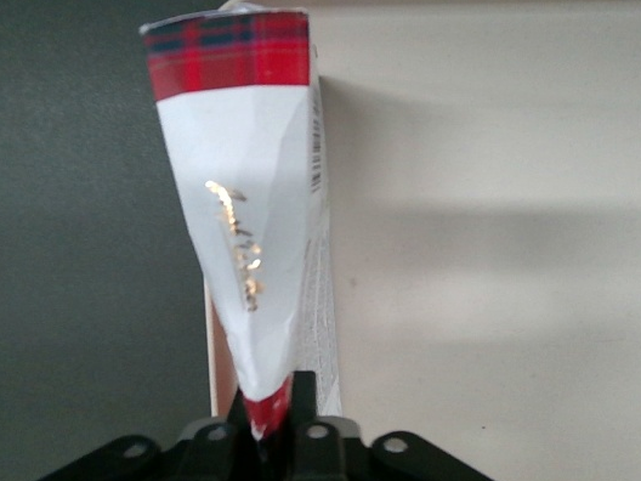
Can you measure the tray at pixel (500, 248) to the red cookie box at pixel (247, 210)?
14.9 cm
need distance the spot at (7, 106) to the spot at (23, 89)
1.1 cm
Who's closer to the camera, the spot at (528, 102) or the red cookie box at pixel (247, 210)?
the red cookie box at pixel (247, 210)
From this vantage point, how far off is the tray at pixel (500, 248)?
22.1 cm
For this image, determine the depth of the spot at (7, 106).
21.1 cm
